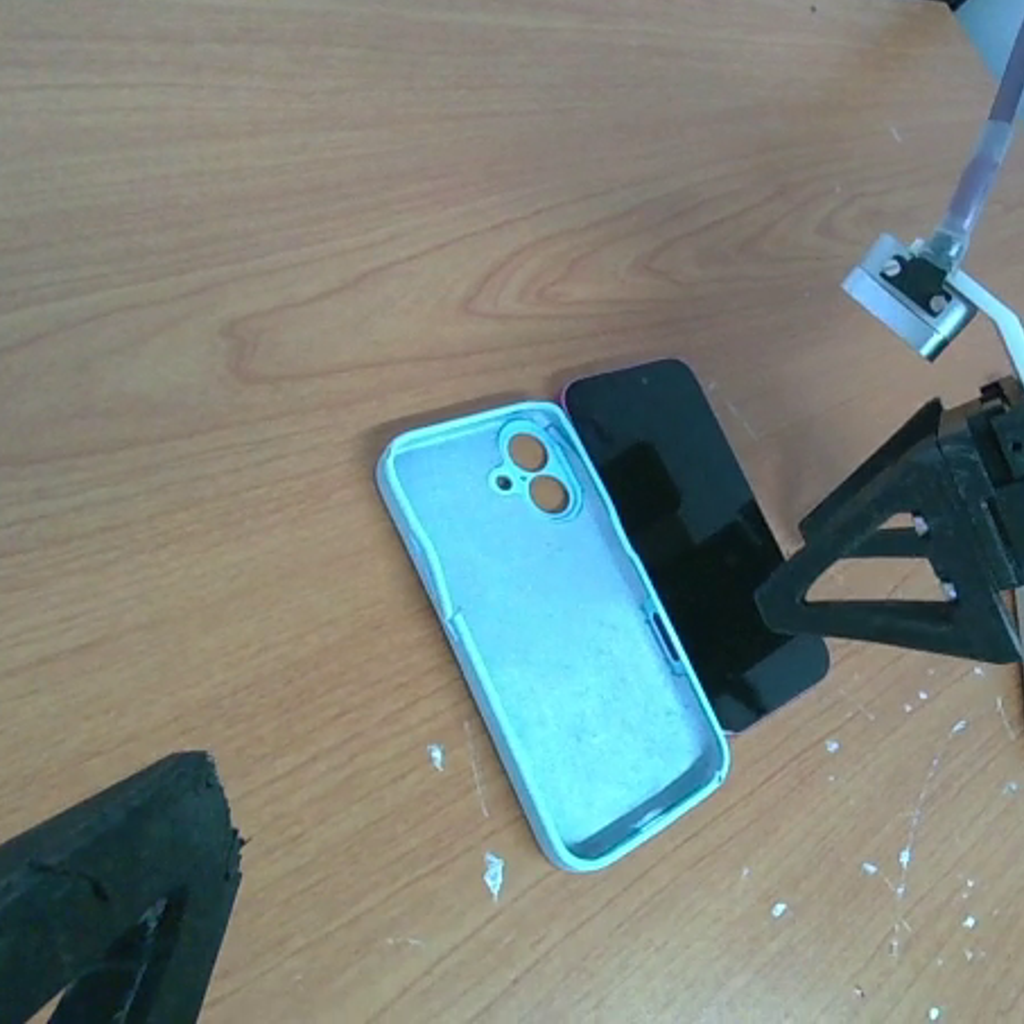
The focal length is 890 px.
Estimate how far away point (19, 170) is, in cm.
26.6
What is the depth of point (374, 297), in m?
0.318
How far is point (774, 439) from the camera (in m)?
0.404
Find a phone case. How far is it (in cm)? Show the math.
Location: (606, 735)
Opposite edges: (463, 420), (652, 835)
Size in pixels = √((652 - 463)² + (835 - 420)²) = 456 px
Real size ≈ 15.2 cm
Depth = focal length × real size / size in pixels = 890 × 15.2 / 456 = 29.7 cm
